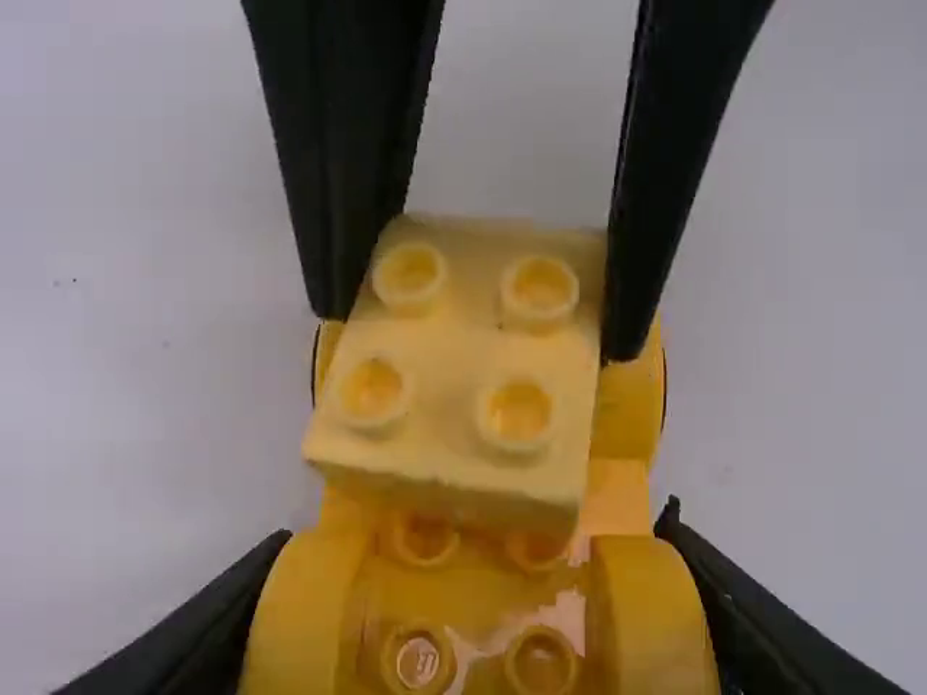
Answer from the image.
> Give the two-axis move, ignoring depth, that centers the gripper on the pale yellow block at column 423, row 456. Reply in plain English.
7 millimetres left and 30 millimetres up in the gripper's frame.
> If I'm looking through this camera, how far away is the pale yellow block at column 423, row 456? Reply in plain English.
Depth: 71 millimetres.
